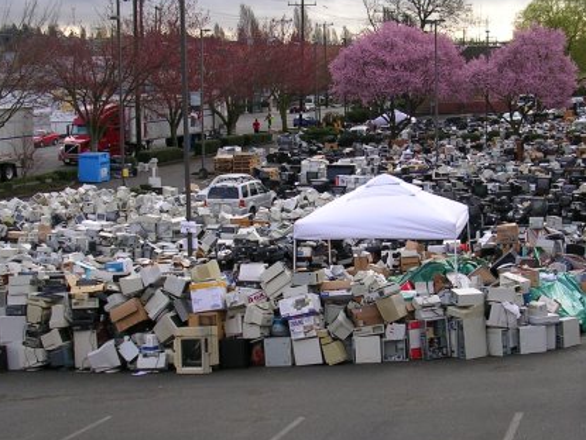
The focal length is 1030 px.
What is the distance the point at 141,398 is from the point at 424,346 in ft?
15.5

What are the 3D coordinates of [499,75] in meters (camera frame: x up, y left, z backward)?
(9.28, -13.22, -65.86)

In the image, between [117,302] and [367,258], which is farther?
[367,258]

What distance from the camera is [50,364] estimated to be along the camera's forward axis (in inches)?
723

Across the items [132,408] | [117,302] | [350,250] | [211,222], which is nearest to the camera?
[132,408]

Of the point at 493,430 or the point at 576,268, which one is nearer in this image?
the point at 493,430

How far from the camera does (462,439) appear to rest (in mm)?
11579

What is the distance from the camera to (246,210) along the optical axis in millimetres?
33595

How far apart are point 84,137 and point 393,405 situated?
50172mm

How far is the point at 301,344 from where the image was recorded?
17.1 meters

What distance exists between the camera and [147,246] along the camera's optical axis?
25536 mm

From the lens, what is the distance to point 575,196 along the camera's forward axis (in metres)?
34.0

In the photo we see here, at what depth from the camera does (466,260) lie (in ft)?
70.1

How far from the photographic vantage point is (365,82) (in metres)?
67.6

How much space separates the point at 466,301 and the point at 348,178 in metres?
22.9

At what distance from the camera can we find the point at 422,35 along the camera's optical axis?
233 ft

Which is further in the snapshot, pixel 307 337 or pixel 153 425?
pixel 307 337

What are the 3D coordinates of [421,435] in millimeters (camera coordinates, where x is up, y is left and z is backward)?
(-2515, -1500, -11911)

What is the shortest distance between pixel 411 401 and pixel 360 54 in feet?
181

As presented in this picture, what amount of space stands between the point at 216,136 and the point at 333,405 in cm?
6116

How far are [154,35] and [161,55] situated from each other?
2503mm

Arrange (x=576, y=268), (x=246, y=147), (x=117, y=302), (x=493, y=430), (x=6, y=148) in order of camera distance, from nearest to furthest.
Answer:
(x=493, y=430) → (x=117, y=302) → (x=576, y=268) → (x=6, y=148) → (x=246, y=147)

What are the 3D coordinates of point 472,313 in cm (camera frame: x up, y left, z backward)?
(-153, -293, -1667)
